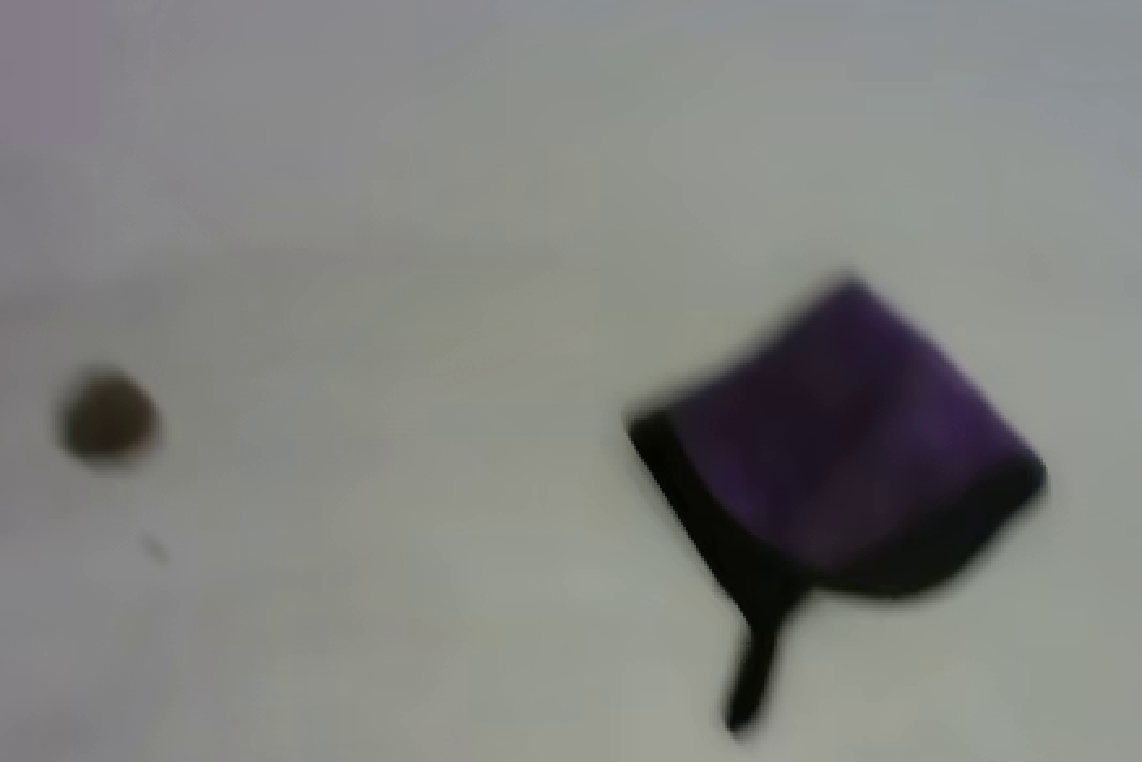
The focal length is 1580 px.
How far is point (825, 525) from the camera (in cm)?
56.4
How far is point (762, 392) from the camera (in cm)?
58.3
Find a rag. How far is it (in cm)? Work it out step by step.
Position in the image: (835, 460)
Edges: (723, 371), (888, 600)
Span in the image = √((888 − 723)² + (600 − 371)²) = 282 px
Actual span ≈ 10.7 cm
Depth = focal length × actual span / span in the image = 1580 × 10.7 / 282 = 60.0 cm
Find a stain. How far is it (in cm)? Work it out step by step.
Position in the image: (108, 413)
Edges: (71, 455), (139, 387)
Span in the image = √((139 − 71)² + (455 − 387)²) = 96 px
Actual span ≈ 3.4 cm
Depth = focal length × actual span / span in the image = 1580 × 3.4 / 96 = 56.0 cm
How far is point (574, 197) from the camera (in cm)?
62.5
